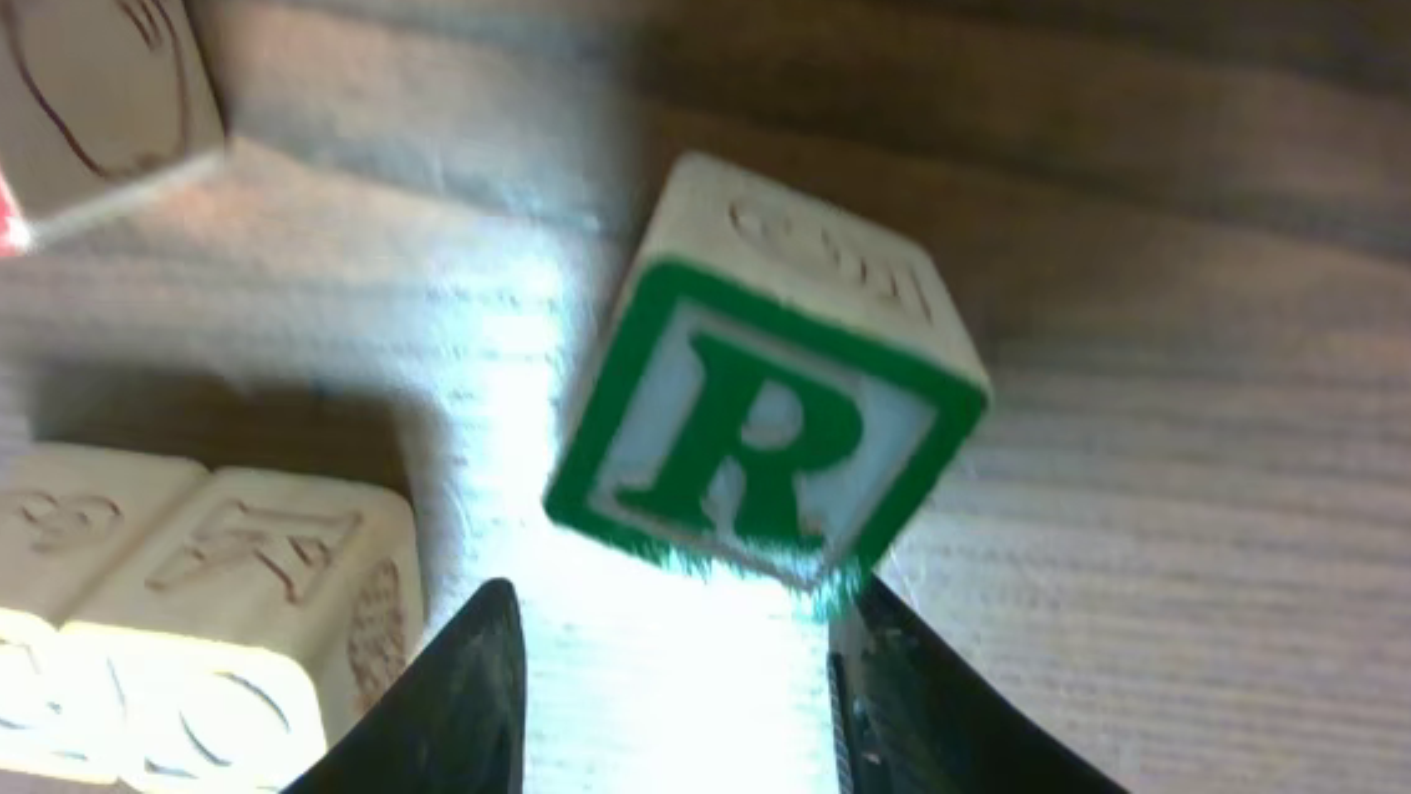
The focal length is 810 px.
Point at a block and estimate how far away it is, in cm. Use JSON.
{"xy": [787, 404], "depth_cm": 6.6}
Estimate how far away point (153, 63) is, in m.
0.083
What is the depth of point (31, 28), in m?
0.070
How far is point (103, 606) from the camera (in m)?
0.093
